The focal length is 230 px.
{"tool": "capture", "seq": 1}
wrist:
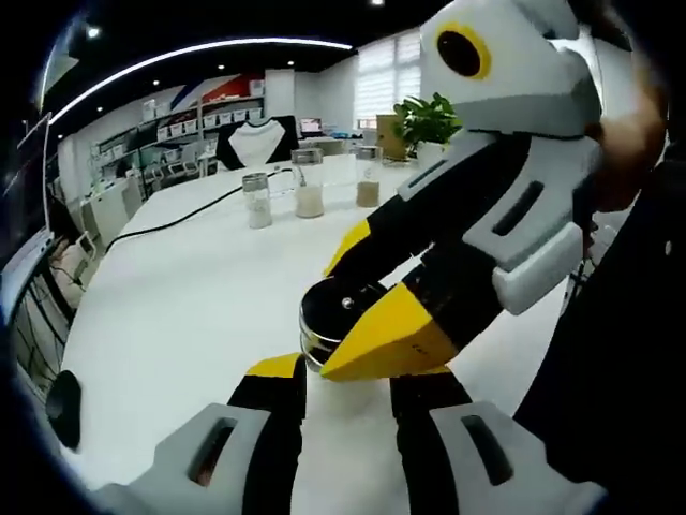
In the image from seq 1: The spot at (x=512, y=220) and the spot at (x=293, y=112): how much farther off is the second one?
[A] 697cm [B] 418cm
[B] 418cm
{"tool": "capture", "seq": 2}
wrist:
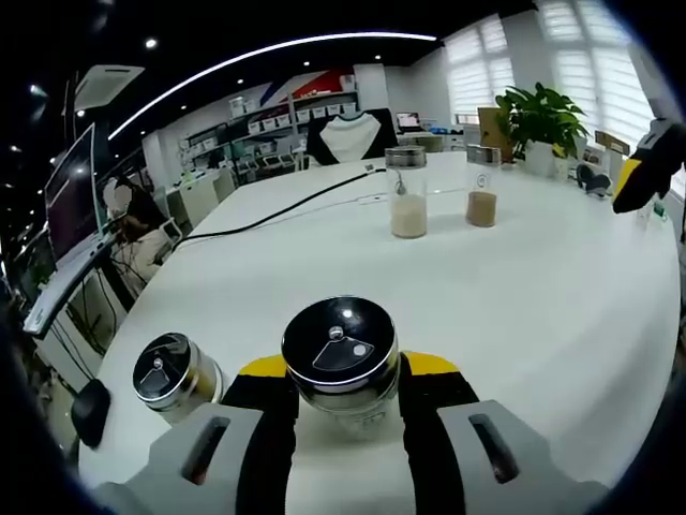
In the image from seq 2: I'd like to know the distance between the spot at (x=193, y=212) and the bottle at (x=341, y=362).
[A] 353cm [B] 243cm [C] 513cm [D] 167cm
[A] 353cm
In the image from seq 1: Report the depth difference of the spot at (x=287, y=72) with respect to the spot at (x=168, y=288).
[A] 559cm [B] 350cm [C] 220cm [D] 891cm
[B] 350cm
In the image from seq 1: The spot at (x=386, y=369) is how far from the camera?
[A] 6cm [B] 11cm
[A] 6cm
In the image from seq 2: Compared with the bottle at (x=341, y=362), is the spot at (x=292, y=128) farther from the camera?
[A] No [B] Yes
[B] Yes
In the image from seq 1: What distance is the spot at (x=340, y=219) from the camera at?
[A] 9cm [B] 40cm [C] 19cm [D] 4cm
[B] 40cm
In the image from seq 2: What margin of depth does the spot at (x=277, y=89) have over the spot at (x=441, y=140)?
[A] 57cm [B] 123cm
[B] 123cm
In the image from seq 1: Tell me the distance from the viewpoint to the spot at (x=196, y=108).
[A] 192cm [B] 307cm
[B] 307cm
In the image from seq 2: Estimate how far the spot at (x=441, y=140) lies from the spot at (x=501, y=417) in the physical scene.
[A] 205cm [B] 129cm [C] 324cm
[C] 324cm
